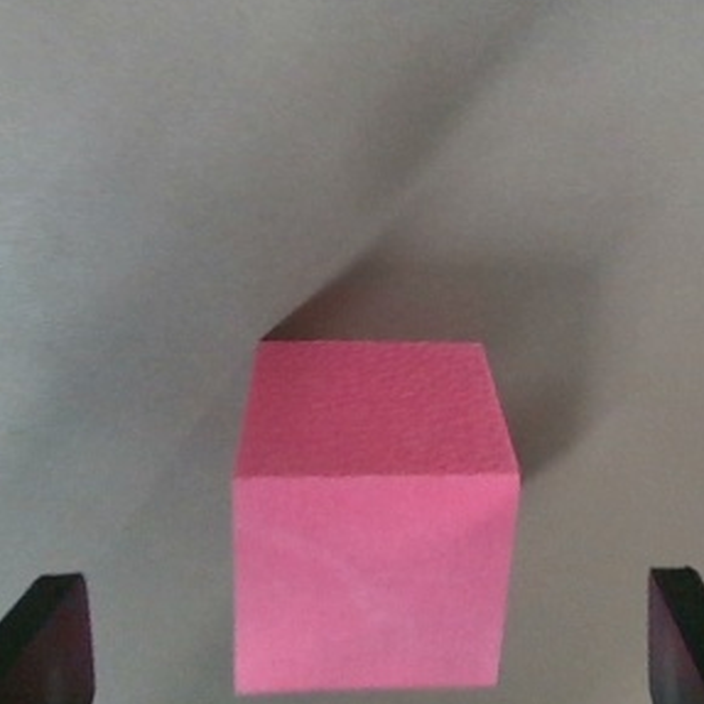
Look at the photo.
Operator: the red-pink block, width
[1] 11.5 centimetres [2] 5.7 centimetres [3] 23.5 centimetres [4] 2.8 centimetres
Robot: [2]
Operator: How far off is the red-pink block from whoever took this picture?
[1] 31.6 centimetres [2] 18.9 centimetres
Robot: [2]
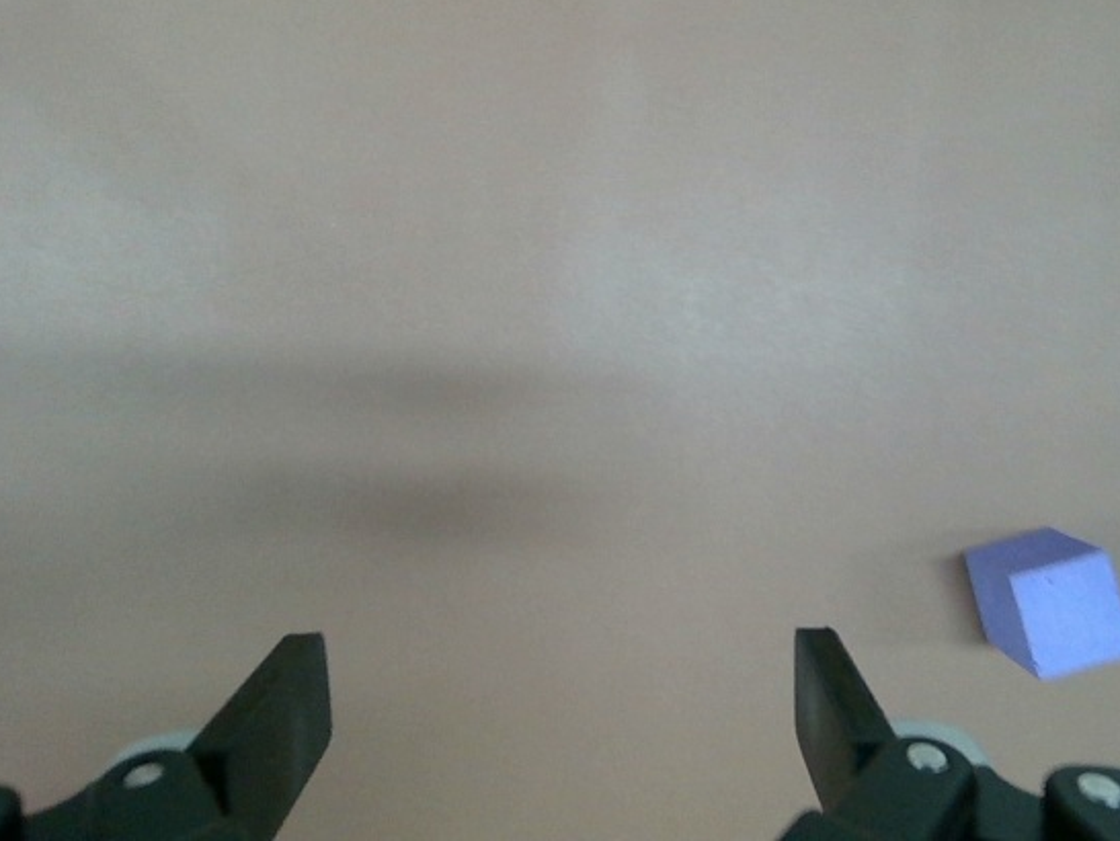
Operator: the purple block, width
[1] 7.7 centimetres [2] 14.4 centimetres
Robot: [1]
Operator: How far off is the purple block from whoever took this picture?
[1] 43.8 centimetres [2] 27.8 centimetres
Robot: [1]
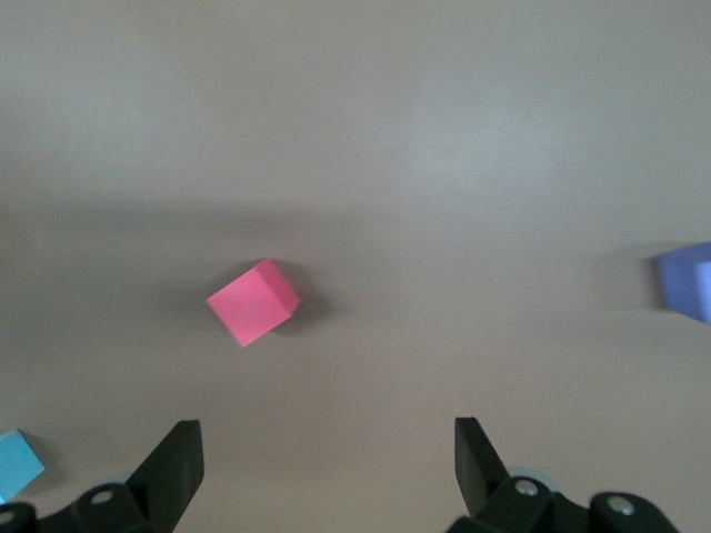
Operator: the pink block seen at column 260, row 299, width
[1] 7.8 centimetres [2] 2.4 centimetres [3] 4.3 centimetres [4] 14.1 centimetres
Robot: [1]
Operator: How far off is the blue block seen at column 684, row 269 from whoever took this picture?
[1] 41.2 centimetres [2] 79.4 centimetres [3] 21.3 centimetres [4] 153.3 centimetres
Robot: [1]
